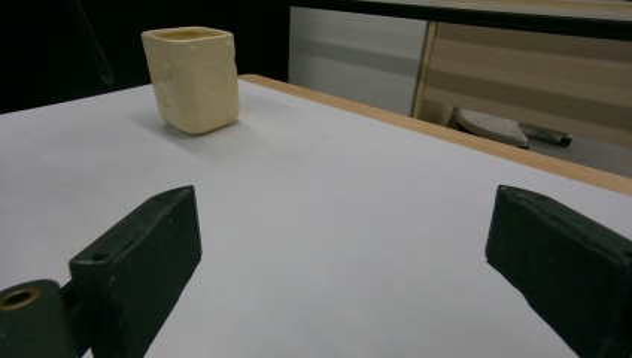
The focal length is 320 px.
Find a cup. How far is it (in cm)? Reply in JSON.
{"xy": [194, 79], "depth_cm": 35.5}
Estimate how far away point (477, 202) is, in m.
0.29
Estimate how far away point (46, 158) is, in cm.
33.4
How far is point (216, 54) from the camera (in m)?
0.36
